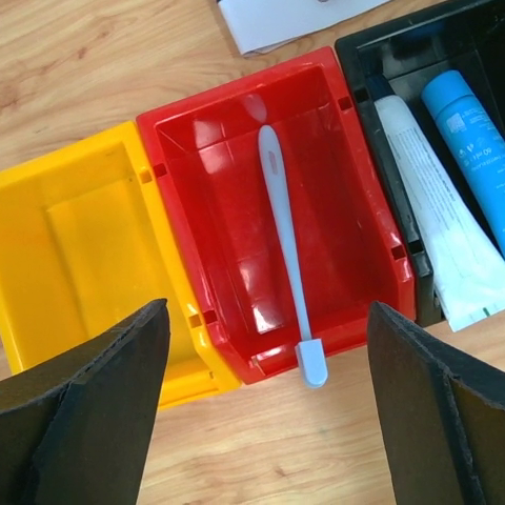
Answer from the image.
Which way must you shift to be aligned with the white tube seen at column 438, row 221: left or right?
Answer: Right
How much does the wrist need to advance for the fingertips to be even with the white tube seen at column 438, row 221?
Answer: 11.2 centimeters
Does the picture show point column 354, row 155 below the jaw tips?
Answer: Nope
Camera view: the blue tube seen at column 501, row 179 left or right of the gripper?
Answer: Right
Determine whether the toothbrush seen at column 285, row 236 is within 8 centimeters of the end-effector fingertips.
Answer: Nope
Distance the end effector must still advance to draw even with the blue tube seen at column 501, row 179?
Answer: 13.2 centimeters
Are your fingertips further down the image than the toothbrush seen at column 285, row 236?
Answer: Yep
